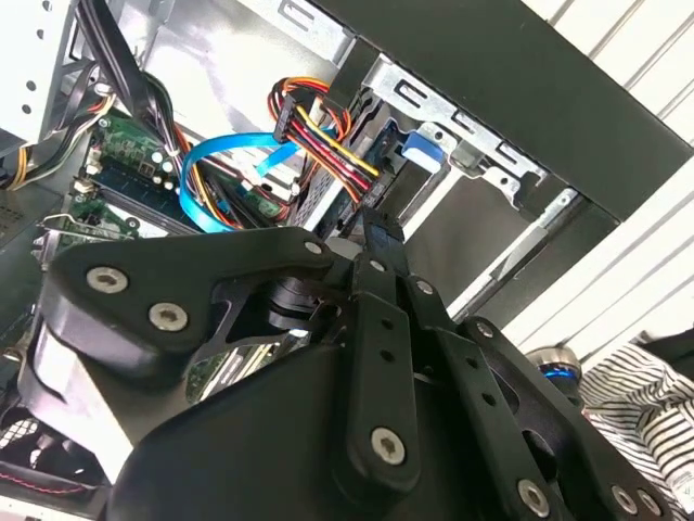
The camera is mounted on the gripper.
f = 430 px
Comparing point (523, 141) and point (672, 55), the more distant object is point (672, 55).
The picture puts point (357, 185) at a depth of eighteen centimetres.
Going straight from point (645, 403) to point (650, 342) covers thirteen centimetres.
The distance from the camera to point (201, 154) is nineteen centimetres.
